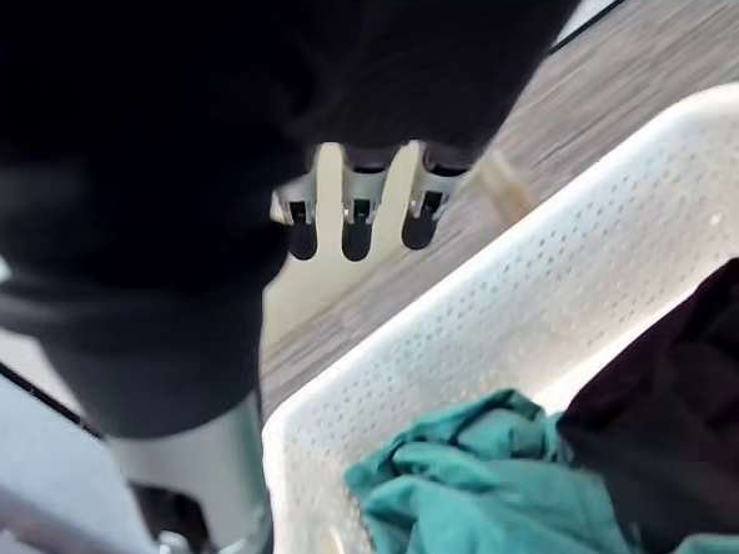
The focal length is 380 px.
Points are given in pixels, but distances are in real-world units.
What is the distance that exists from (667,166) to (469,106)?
22.0 cm

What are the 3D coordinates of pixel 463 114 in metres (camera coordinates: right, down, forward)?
(0.016, -0.027, 0.066)

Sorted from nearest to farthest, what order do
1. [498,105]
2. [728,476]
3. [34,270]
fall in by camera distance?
[34,270] < [498,105] < [728,476]

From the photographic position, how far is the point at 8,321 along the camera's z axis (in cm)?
4.4

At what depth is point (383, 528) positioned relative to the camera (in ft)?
0.652

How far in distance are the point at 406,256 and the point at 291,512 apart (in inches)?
9.10

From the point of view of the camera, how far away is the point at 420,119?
0.065 metres

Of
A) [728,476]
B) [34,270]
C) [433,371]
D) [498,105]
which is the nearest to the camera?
[34,270]

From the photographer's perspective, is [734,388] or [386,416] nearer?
[734,388]

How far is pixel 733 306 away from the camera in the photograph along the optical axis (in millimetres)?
168

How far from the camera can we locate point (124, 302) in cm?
4.5

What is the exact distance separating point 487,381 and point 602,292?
89 millimetres

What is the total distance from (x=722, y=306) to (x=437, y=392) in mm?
144

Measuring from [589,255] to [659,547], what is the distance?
0.152 meters

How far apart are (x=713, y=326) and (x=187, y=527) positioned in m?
0.211

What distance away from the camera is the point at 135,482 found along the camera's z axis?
5.7 cm

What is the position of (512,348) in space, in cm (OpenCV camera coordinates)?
(9.0, 4.6, 24.1)

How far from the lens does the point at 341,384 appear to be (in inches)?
8.71

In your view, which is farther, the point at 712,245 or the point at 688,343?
the point at 712,245

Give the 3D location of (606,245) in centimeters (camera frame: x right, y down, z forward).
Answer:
(14.0, -1.8, 23.4)

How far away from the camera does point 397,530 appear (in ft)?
0.643

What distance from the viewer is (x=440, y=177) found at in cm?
12.7

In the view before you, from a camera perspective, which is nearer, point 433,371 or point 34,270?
point 34,270
